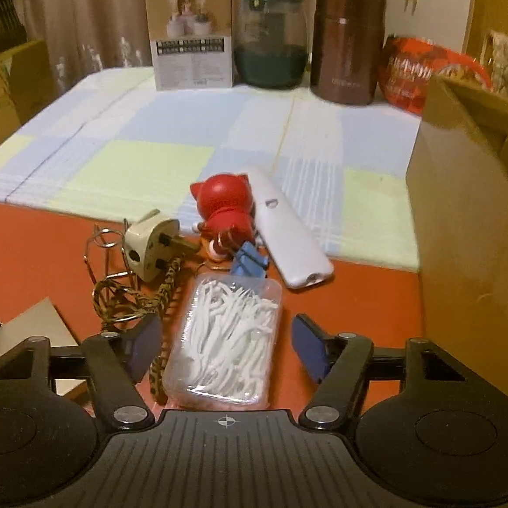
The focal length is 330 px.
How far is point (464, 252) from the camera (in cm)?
15.4
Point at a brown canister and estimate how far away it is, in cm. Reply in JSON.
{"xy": [349, 16], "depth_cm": 36.3}
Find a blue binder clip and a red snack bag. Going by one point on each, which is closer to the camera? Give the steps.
Blue binder clip: pixel (249, 263), depth: about 24.0 cm
Red snack bag: pixel (410, 62), depth: about 40.5 cm
Comparison: 24.0 < 40.5
Closer to the camera: blue binder clip
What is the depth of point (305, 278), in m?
0.230
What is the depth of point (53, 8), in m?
1.175
